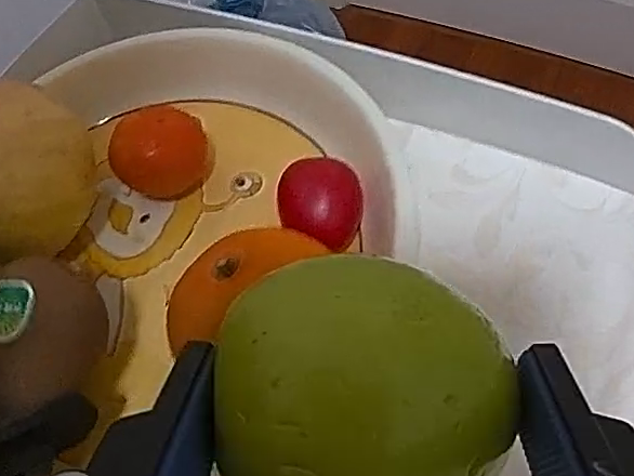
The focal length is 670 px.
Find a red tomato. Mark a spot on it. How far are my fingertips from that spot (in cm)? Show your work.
Where the fingertips would meet: at (370, 373), depth ~ 12.9 cm
Red tomato: at (319, 198), depth ~ 21.4 cm
Ahead = object depth - fingertip depth = 21.4 - 12.9 = 8.5 cm
Right of the fingertips ~ -1.6 cm
Down from the fingertips ~ -3.4 cm
Total distance = sqrt(ahead**2 + right**2 + down**2) = sqrt(8.5**2 + (-1.6)**2 + (-3.4)**2) = 9.3 cm
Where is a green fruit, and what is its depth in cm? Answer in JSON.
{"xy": [367, 398], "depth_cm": 9.0}
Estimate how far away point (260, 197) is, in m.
0.245
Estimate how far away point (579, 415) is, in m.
0.086
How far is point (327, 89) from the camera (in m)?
0.242
